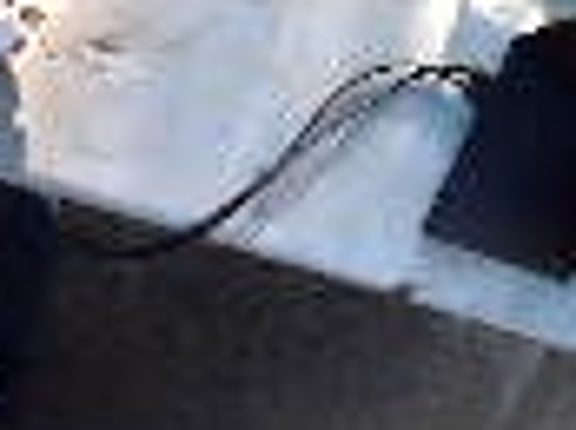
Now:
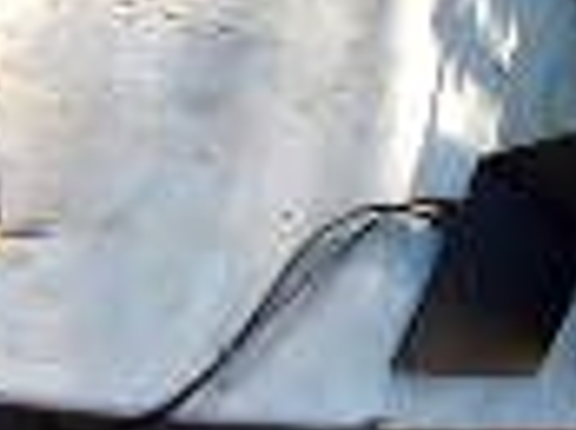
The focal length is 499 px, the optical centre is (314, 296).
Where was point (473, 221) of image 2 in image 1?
[506, 98]
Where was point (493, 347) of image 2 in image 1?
[527, 235]
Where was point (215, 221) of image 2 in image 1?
[262, 56]
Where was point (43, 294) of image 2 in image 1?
[111, 100]
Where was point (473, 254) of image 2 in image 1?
[508, 133]
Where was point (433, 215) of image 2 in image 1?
[466, 83]
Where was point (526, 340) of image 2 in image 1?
[562, 238]
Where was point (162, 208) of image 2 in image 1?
[217, 38]
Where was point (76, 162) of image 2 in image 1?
out of view
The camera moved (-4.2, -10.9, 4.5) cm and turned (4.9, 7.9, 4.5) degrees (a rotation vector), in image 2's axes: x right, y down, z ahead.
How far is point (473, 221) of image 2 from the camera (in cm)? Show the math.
Match in image 1: (506, 98)
Lens distortion: too large to triangulate
Estimated depth ≈ 50.2 cm
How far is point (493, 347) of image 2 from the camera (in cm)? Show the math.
Match in image 1: (527, 235)
Lens distortion: too large to triangulate
Estimated depth ≈ 62.0 cm
